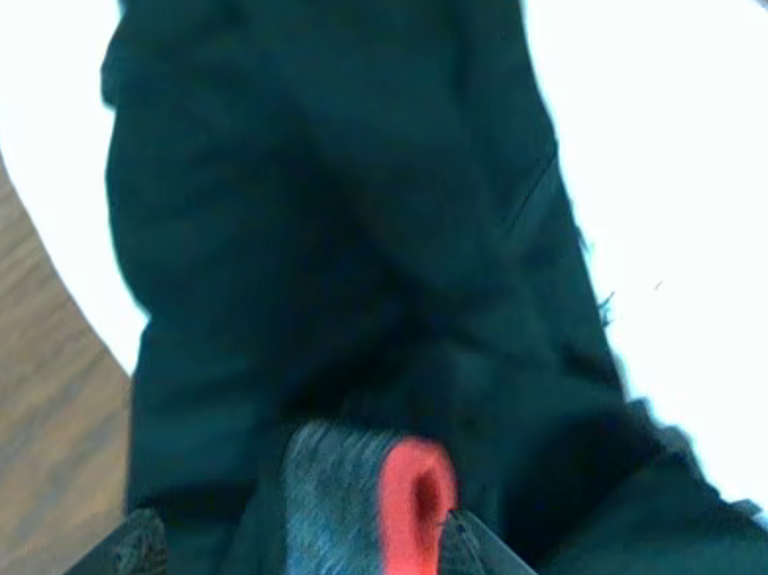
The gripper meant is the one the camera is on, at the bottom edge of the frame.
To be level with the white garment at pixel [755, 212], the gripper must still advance 0.160 meters.
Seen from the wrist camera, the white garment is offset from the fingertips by 0.167 meters right.
